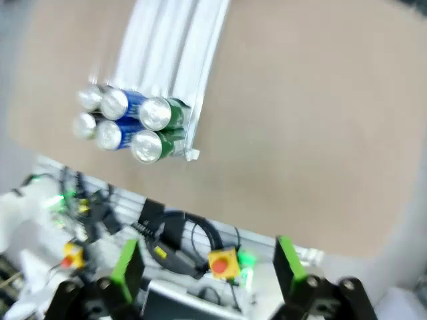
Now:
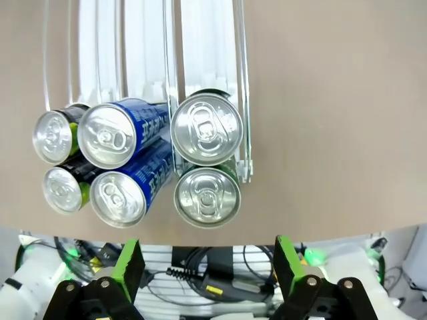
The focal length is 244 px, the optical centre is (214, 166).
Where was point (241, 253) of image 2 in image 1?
[190, 231]
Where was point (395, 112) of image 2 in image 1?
[318, 148]
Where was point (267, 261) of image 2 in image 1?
[208, 246]
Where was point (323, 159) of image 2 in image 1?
[247, 165]
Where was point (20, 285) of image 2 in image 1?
[21, 196]
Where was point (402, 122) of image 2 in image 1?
[323, 157]
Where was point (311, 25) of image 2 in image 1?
[263, 73]
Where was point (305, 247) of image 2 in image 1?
[240, 245]
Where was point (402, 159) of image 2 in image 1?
[318, 187]
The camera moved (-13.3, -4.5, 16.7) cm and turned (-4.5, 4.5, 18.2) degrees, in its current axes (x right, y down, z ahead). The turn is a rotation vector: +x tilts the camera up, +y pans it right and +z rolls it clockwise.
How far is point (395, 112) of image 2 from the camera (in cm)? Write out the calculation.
Same point in image 1: (318, 148)
Lens distortion: too large to triangulate
Depth by eye ~ 29.2 cm
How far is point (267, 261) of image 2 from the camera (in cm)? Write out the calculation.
Same point in image 1: (208, 246)
Lens distortion: too large to triangulate
Depth by eye ~ 54.5 cm
